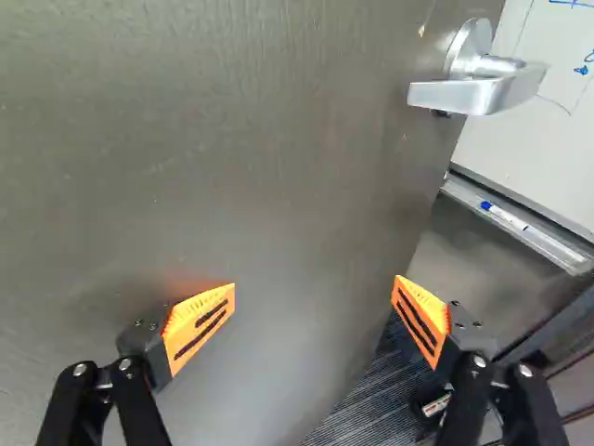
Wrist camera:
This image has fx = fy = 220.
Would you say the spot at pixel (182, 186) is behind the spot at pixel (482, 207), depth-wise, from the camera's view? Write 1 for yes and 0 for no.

0

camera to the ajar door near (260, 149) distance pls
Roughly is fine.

13 cm

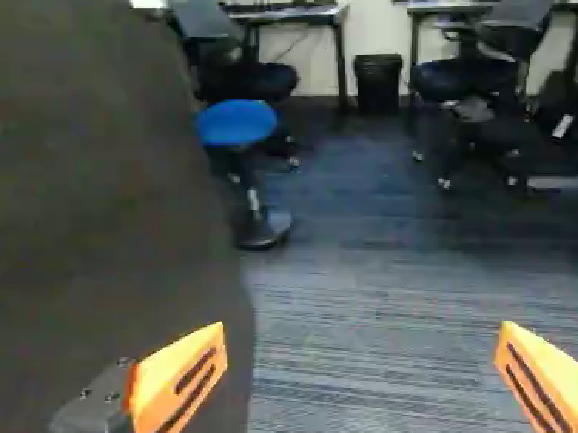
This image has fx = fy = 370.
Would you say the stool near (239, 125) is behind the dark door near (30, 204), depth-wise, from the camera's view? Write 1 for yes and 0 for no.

1

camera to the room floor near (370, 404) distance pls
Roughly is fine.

102 cm

